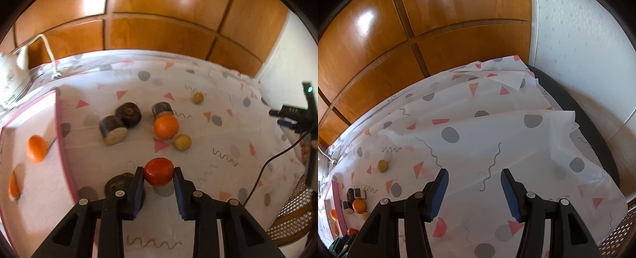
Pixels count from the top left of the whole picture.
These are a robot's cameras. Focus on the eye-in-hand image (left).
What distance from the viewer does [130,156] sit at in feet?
0.54

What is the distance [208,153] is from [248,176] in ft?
0.34

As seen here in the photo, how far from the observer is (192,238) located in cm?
11.6

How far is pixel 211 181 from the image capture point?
0.551ft

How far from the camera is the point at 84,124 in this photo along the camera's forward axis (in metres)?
0.17

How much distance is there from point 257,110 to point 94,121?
1.442ft

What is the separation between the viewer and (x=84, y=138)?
0.532 ft

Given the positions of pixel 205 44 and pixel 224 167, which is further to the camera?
pixel 205 44

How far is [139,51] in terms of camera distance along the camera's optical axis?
1.027 ft

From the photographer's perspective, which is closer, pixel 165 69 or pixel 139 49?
pixel 165 69

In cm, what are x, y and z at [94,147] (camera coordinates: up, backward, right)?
(-1.3, -15.9, -9.2)

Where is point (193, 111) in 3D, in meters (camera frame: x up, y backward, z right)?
(0.056, -0.244, 0.074)

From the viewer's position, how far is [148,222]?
12.2 cm

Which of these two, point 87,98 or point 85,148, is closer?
point 85,148

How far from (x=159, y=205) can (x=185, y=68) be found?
327 mm

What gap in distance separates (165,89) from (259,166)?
286 millimetres

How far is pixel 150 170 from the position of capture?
0.11m
